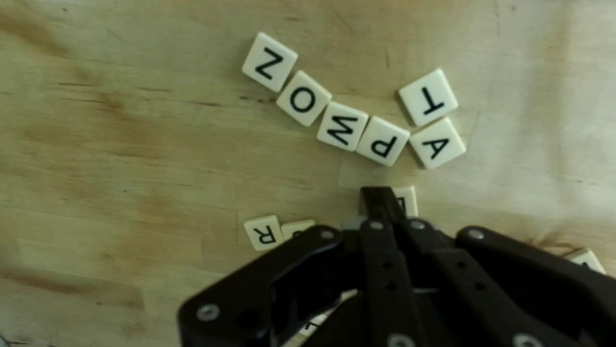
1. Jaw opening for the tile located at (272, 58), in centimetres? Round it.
approx. 2 cm
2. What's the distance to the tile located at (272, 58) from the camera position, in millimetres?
approx. 149 mm
